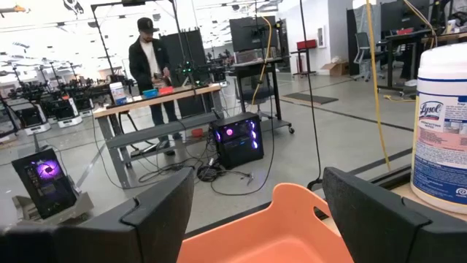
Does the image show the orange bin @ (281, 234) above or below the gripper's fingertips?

Below.

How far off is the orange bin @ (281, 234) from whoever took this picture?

31.4 cm.

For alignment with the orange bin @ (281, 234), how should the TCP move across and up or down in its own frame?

Right: 5.0 cm, then down: 17.7 cm.

